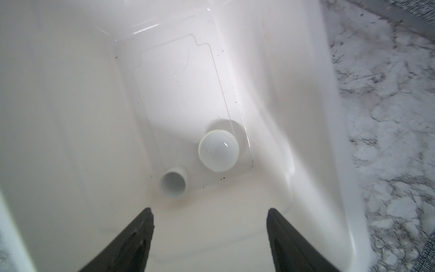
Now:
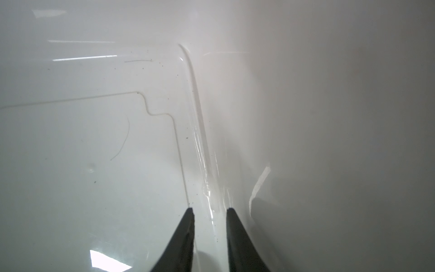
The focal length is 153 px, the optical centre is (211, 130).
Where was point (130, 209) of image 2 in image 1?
[194, 95]
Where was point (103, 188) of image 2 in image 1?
[181, 84]
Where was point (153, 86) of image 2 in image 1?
[197, 29]
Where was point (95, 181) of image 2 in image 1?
[178, 81]
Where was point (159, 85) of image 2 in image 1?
[200, 28]
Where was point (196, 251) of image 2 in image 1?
[230, 119]
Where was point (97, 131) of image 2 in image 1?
[175, 56]
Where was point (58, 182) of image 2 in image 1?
[164, 82]
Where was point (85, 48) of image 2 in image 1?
[165, 17]
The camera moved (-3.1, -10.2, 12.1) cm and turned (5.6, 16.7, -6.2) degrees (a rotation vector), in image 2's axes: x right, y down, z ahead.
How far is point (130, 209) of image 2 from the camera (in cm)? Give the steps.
In image 1: (194, 95)
Lens distortion: small, but non-square pixels can throw off triangulation
Estimated depth: about 13.0 cm
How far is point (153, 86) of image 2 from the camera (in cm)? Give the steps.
In image 1: (197, 29)
Lens distortion: small, but non-square pixels can throw off triangulation
Estimated depth: about 13.2 cm
